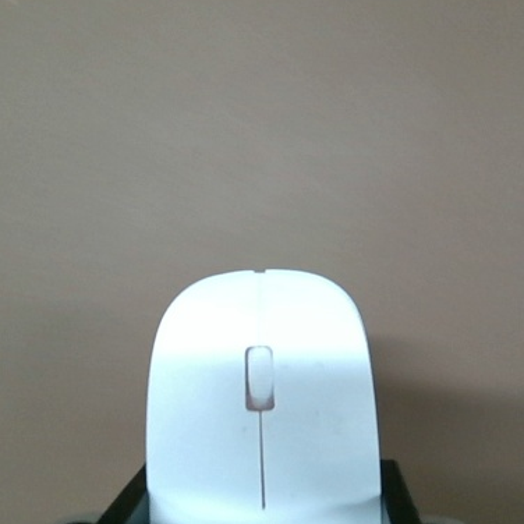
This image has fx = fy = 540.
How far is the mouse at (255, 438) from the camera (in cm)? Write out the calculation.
Actual size ≈ 6.0 cm
Edges: (147, 438), (376, 438)
Apparent size = 376 − 147 = 229 px
Distance from the camera = focal length × actual size ÷ apparent size = 540 × 6.0 ÷ 229 = 14.1 cm
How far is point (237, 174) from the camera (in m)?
0.26
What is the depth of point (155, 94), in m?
0.26
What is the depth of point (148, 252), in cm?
26.5
